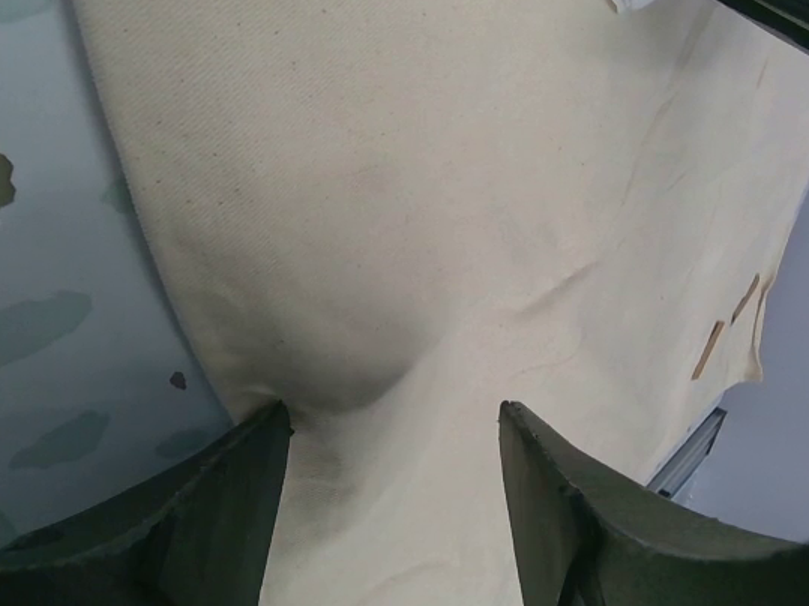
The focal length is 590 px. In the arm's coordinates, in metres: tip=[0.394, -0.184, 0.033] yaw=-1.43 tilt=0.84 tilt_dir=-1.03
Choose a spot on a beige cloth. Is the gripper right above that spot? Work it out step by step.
Beige cloth: at (440, 188)
Going straight down, the gripper lands at: (340, 373)
Offset right in the picture ≈ 0.037 m
Offset up in the picture ≈ 0.043 m
Picture right, in the arm's axes = (cos(yaw), sin(yaw)) = (cos(-1.43), sin(-1.43)) = (0.140, -0.990)
Picture up, in the arm's axes = (-sin(yaw), cos(yaw)) = (0.990, 0.140)
Move = offset right · picture right + offset up · picture up = 0.037 · (0.140, -0.990) + 0.043 · (0.990, 0.140) = (0.048, -0.031) m
Goal = tip + move = (0.394, -0.184) + (0.048, -0.031) = (0.442, -0.215) m
Length of the move = √(0.048² + (-0.031)²) = 0.057 m
Lined up (within 0.02 m)? 0.057 ≥ 0.02, so no
